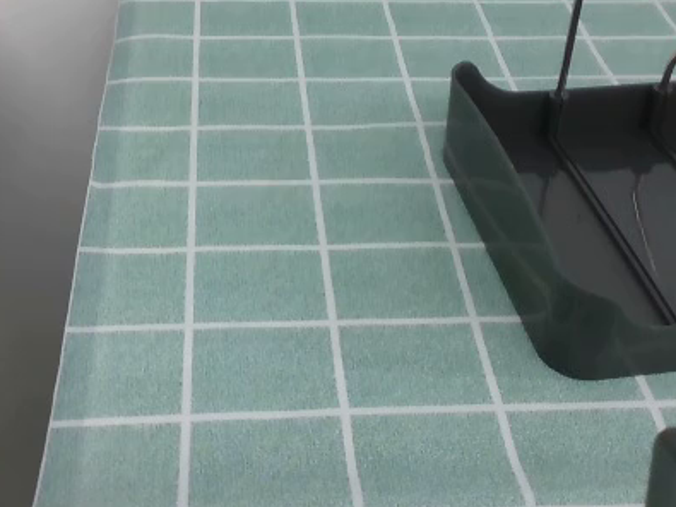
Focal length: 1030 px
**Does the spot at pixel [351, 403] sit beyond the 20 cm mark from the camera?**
yes

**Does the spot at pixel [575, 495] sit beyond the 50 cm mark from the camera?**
no

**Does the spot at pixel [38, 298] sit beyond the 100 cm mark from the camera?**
no

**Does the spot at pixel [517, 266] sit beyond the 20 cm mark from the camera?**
yes

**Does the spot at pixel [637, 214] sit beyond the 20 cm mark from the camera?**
yes

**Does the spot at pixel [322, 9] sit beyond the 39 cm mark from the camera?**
yes

